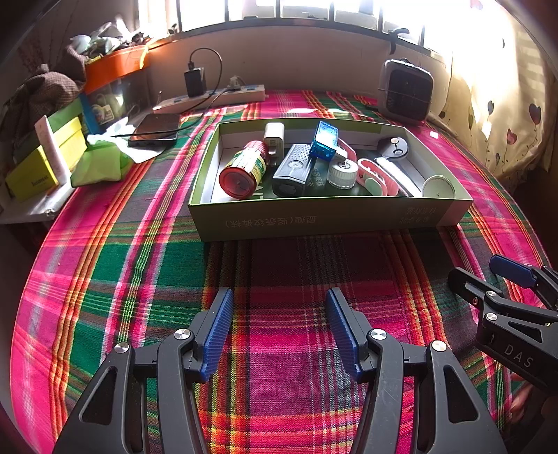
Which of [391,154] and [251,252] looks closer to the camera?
[251,252]

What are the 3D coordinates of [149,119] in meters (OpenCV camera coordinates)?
(-0.233, -0.212, 0.293)

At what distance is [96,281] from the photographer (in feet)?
0.422

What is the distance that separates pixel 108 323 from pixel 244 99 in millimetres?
447

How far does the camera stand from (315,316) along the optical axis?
0.119 meters

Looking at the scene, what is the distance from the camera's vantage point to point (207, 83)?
466 mm

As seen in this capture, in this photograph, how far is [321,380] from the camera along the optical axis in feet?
0.310

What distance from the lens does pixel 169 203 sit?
183 mm

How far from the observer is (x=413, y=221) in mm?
152

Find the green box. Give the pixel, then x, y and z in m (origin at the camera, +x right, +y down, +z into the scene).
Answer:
(327, 218), at (0.033, -0.013, 0.141)

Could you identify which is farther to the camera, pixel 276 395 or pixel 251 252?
pixel 251 252

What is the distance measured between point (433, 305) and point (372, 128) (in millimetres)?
216

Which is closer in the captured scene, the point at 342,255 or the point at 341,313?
the point at 341,313

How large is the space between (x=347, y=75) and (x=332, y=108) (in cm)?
23.5

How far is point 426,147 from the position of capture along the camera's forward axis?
19.3cm

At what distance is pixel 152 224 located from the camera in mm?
167

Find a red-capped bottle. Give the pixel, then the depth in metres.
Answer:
(242, 169), 0.156 metres

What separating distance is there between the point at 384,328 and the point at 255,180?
139 millimetres

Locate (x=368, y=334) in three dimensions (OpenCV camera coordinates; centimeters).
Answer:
(3.5, 3.8, 7.3)
